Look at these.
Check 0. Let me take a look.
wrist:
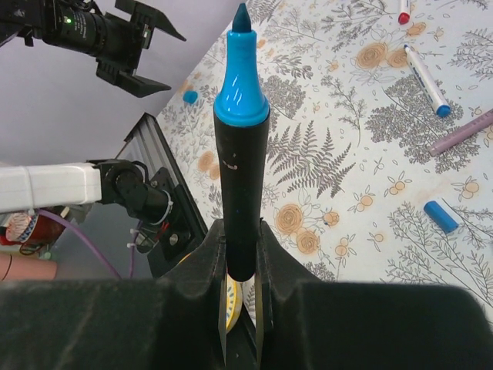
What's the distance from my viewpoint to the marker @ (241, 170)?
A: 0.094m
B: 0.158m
A
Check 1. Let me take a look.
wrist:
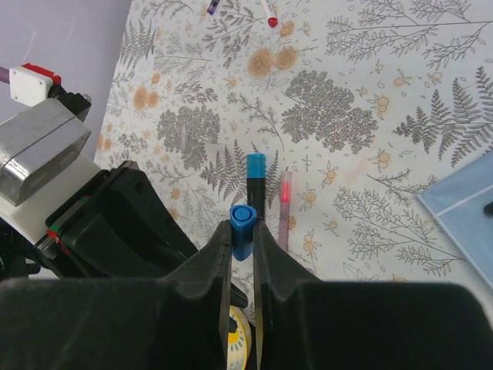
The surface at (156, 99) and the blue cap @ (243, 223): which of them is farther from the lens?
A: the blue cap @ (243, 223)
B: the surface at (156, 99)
B
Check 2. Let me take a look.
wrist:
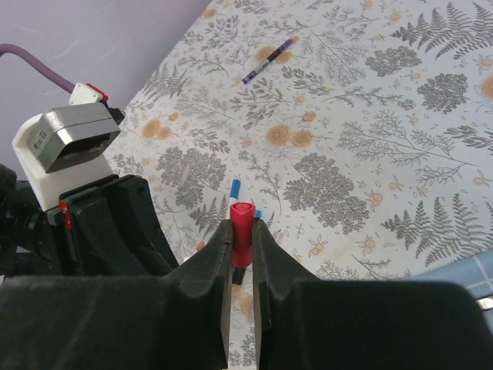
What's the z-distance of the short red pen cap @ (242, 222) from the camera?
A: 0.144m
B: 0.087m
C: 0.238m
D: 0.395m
A
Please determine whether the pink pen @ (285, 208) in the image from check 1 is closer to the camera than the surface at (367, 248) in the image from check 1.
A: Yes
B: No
B
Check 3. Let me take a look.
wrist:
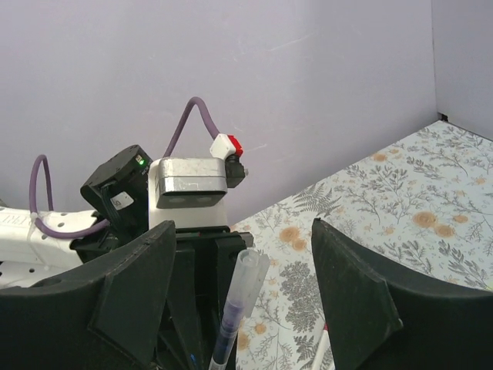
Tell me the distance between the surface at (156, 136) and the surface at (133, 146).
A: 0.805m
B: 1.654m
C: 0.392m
C
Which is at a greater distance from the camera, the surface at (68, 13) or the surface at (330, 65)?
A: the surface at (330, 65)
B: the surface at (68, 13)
A
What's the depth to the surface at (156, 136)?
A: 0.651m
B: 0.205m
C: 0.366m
A
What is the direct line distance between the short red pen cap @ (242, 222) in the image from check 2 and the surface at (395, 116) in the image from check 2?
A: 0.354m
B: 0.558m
A
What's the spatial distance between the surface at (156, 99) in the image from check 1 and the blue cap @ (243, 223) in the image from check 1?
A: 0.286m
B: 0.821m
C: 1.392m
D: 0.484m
D
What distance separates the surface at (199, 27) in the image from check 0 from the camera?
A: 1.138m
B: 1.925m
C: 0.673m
C
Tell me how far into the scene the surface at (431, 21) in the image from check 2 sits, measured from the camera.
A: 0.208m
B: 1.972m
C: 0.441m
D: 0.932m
C
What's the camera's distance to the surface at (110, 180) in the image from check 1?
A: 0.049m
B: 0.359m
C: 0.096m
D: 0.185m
D
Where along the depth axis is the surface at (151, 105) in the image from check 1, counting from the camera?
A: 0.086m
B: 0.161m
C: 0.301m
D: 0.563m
D
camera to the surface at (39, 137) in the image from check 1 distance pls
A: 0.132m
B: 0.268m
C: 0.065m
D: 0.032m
A
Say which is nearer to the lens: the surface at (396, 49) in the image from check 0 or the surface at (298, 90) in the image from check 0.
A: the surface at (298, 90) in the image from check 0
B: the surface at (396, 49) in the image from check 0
B
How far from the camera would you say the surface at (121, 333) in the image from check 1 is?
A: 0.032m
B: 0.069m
A
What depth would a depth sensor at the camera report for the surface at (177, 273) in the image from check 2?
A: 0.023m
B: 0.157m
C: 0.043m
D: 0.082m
D
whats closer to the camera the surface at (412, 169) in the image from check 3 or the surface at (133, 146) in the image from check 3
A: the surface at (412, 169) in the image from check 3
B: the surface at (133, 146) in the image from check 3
B
